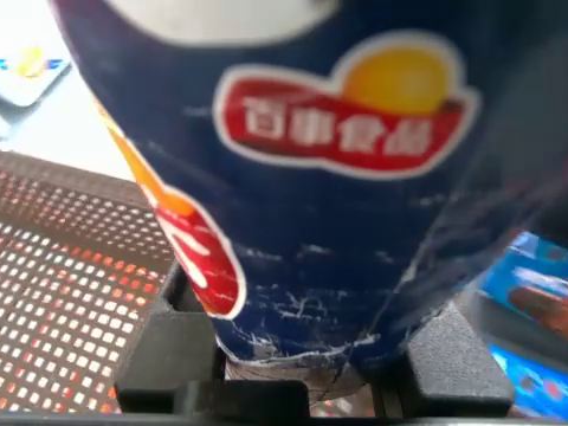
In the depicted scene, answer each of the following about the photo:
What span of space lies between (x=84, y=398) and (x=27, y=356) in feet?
0.200

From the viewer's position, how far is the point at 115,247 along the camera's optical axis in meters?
0.308

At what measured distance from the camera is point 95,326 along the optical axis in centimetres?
29.3

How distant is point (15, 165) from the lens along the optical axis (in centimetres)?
27.6

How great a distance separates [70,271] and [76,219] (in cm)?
5.3

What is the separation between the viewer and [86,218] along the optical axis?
0.288 metres

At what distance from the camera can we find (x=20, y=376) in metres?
0.277

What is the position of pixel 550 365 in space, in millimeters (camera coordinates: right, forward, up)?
(309, 464, -177)

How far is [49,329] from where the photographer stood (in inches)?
11.55

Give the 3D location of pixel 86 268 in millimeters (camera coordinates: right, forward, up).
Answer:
(-168, 318, -47)

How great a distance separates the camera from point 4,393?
0.271 meters

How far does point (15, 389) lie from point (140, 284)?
0.116 meters

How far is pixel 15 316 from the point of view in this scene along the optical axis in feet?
0.981

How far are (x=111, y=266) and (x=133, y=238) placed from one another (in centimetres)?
4.9

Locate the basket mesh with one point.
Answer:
(11, 284)
